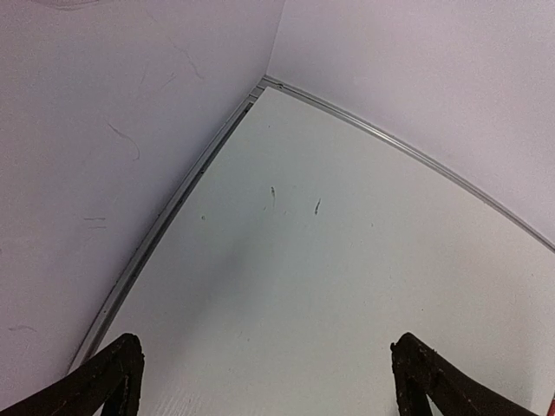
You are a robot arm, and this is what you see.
Q1. I'd like to know the distance between the tabletop @ (273, 195) and the spot at pixel (173, 65). In cm, please. Answer in JSON.
A1. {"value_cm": 21.3}

Q2. Let me know how far beyond the spot at pixel (114, 74) the spot at pixel (103, 172) sits along the viewing direction. In cm, please. Answer in JSON.
A2. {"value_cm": 4.0}

Q3. How far is it from the spot at pixel (166, 133) over to the spot at pixel (360, 147), in cm? Answer in JSON.
A3. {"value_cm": 31.4}

Q4. Do you think the spot at pixel (360, 147) or the tabletop @ (273, 195) is closer to the camera? Answer in JSON.
A4. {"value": "tabletop @ (273, 195)"}

Q5. Guess how far the spot at pixel (173, 65) is from the lens. In cm, please. Answer in JSON.
A5. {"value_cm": 22.4}

Q6. The spot at pixel (166, 133) is how far from the camera, in cm? Answer in JSON.
A6. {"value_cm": 27.5}

